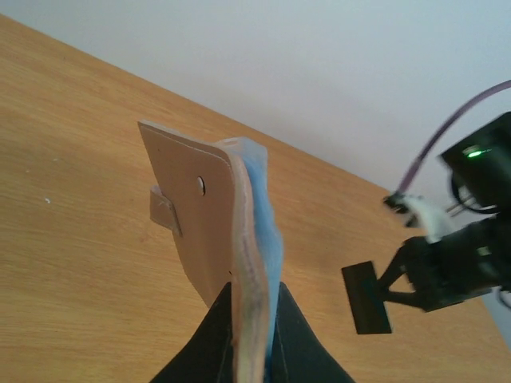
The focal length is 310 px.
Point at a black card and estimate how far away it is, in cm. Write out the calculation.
Pixel: (367, 297)
Edge pixels: (357, 264), (374, 333)
Apparent size = √((374 - 357)² + (333 - 264)²) = 71 px
Real size ≈ 8.1 cm
Distance from the camera = focal length · real size / apparent size = 310 · 8.1 / 71 = 35.4 cm
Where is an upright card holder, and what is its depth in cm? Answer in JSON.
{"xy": [204, 215], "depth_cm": 12.9}
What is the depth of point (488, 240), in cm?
26.6
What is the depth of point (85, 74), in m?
0.495
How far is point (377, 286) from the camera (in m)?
0.369
